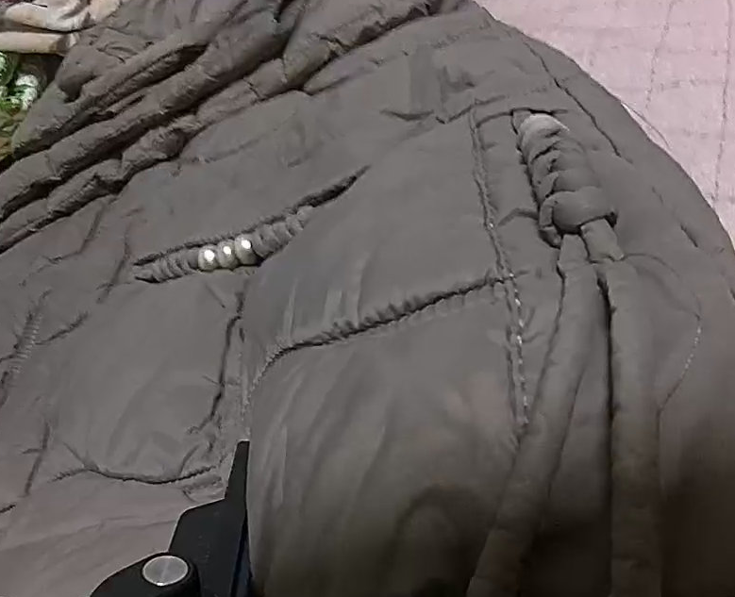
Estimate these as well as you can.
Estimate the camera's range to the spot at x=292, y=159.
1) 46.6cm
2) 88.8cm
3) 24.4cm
3
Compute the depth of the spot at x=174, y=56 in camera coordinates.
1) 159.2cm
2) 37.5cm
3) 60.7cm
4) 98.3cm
2
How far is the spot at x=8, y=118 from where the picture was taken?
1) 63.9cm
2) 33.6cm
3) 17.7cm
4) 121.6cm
1
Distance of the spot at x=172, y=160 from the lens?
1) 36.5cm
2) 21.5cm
1
